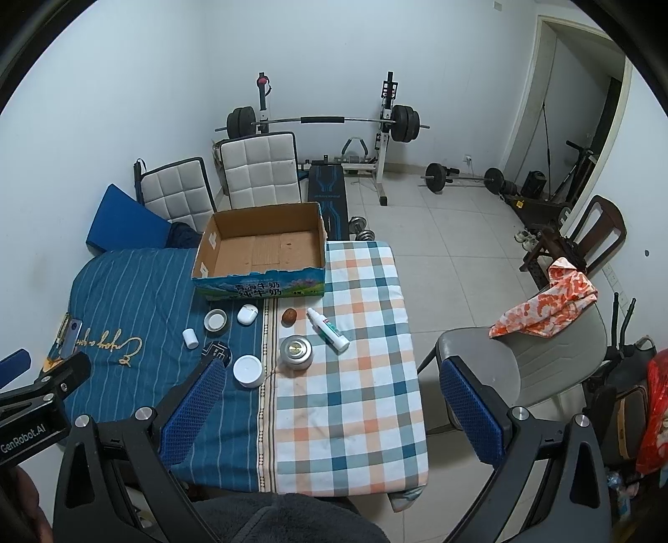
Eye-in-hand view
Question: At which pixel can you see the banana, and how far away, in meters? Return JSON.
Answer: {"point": null, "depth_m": null}

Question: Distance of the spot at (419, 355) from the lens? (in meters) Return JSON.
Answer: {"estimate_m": 1.27}

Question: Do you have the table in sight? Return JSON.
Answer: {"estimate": true}

